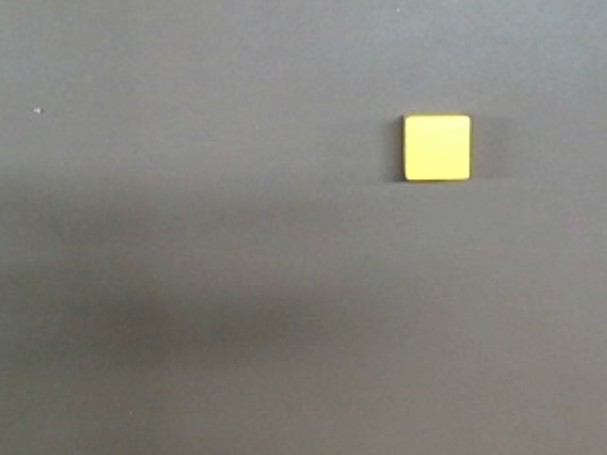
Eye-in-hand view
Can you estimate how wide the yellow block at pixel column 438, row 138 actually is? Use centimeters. 5.4
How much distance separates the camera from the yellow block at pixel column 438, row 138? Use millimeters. 634
